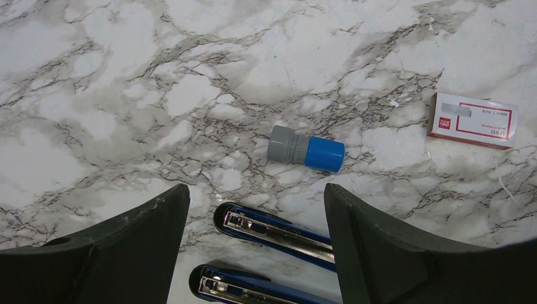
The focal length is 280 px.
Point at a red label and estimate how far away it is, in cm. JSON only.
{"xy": [444, 123], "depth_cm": 24.1}
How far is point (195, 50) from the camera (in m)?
0.288
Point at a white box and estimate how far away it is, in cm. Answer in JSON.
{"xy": [468, 120], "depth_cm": 24.0}
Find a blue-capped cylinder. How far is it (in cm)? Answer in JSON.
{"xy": [318, 152], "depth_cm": 23.4}
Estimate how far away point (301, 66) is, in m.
0.274
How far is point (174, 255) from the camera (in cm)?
12.4
